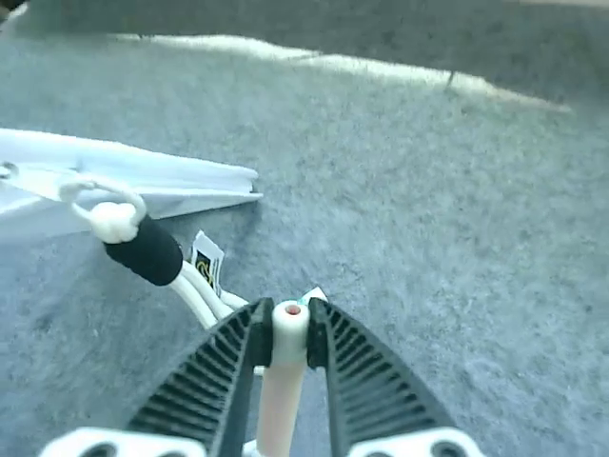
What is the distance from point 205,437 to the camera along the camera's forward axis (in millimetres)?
78

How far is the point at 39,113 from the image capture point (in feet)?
1.411

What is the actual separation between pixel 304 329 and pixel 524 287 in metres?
0.173

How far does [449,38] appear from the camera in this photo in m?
0.359

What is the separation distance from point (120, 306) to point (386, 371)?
0.827 ft

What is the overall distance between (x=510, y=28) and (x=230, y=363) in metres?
0.364

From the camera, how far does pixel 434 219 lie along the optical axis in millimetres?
280

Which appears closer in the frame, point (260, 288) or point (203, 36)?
point (260, 288)

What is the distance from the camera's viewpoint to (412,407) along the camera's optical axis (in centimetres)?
8.6

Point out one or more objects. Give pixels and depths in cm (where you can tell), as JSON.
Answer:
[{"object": "pouch", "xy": [124, 176]}, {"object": "white pen", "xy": [284, 381]}, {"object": "toggle", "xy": [143, 249], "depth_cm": 14.8}]

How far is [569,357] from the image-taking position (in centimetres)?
22.3

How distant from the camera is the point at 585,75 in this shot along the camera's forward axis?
1.021 ft

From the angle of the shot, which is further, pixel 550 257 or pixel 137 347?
pixel 137 347

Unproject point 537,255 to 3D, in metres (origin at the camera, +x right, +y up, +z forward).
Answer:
(0.131, -0.016, 0.254)

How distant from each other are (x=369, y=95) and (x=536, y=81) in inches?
4.83

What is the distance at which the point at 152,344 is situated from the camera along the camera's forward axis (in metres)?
0.278

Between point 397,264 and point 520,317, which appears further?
point 397,264

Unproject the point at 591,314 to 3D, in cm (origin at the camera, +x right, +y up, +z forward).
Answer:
(14.8, -4.6, 23.1)
